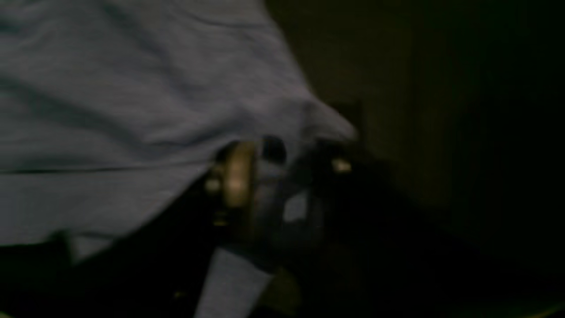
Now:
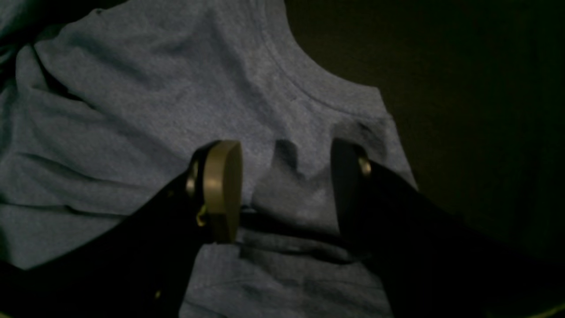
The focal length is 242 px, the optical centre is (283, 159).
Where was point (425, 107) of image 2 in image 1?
[319, 13]
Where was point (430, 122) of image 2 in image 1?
[325, 28]
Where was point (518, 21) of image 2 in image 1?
out of view
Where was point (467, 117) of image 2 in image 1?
[360, 17]
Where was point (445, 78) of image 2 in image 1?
out of view
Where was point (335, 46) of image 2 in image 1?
out of view
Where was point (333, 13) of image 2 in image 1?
out of view
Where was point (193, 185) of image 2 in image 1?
on the gripper
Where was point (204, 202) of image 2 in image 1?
on the gripper
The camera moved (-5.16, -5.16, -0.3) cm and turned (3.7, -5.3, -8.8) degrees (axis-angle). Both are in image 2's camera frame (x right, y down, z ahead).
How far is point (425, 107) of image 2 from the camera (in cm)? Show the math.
Same point in image 1: (319, 13)
Lens distortion: small
With the camera's turn undone = (319, 13) rotated by (-3.7, 5.3, 8.8) degrees = (361, 39)
Shift in y = 39 − 107 = -68 px
Pixels from centre = 39 − 159 = -120 px
Depth = (focal length × move down − pixels from centre × move ahead) / shift = (242 × (-5.16) − (-120) × (-0.3)) / (-68) = (-1248.72 − 36) / (-68) = -1284.72 / (-68) = 18.9 cm
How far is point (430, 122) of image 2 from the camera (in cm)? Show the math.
Same point in image 1: (325, 28)
Lens distortion: small
With the camera's turn undone = (325, 28) rotated by (-3.7, 5.3, 8.8) degrees = (365, 54)
Shift in y = 54 − 122 = -68 px
Pixels from centre = 54 − 159 = -105 px
Depth = (focal length × move down − pixels from centre × move ahead) / shift = (242 × (-5.16) − (-105) × (-0.3)) / (-68) = (-1248.72 − 31.5) / (-68) = -1280.22 / (-68) = 18.8 cm
